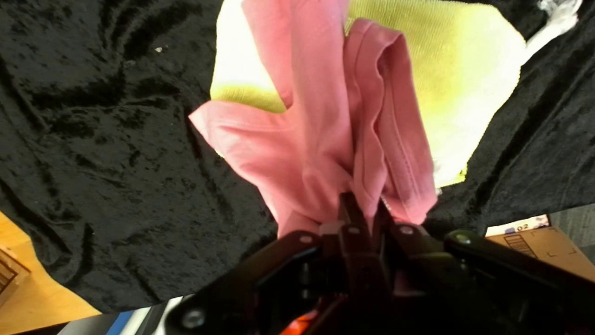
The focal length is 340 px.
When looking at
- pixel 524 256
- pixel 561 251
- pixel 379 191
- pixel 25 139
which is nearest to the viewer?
pixel 524 256

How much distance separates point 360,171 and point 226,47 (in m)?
0.145

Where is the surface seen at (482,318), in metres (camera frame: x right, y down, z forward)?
(0.041, 0.033, 0.076)

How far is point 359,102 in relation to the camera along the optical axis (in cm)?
17.5

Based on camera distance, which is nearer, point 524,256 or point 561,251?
point 524,256

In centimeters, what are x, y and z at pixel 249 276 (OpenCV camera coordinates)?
(-1.5, 3.1, 10.0)

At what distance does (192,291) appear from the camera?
1.508 ft

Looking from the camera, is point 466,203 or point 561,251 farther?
point 561,251

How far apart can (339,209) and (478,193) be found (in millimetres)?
263

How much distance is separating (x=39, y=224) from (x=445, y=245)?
44.8 centimetres

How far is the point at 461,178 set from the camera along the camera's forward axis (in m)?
0.332

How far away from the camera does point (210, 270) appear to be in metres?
0.437

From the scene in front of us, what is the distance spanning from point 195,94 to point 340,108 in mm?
183

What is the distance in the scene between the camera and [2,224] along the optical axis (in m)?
0.406

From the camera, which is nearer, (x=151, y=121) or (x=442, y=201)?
(x=151, y=121)

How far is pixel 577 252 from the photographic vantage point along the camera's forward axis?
75.5cm

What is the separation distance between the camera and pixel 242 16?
0.231 metres

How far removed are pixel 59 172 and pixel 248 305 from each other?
0.360 m

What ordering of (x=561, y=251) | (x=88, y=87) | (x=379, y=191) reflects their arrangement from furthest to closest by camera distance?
(x=561, y=251) → (x=88, y=87) → (x=379, y=191)

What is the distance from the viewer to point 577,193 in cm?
35.5

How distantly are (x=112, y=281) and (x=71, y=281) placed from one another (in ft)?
0.161

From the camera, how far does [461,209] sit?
0.368m

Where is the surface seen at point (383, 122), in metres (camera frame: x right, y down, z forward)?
(0.042, -0.023, 0.172)
